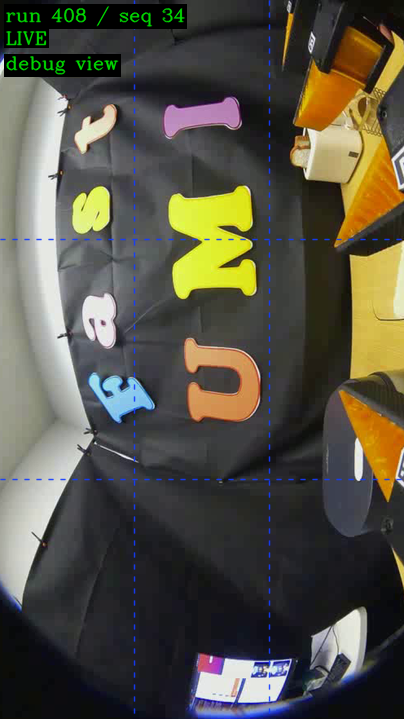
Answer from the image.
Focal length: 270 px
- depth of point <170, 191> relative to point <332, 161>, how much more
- 26.1 cm
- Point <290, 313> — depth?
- 70.7 cm
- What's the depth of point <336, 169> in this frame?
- 42.9 cm
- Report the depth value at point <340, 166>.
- 41.1 cm
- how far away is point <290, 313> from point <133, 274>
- 59.8 cm
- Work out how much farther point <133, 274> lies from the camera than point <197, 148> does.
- 25.0 cm
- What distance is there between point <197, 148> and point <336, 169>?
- 46.1 cm
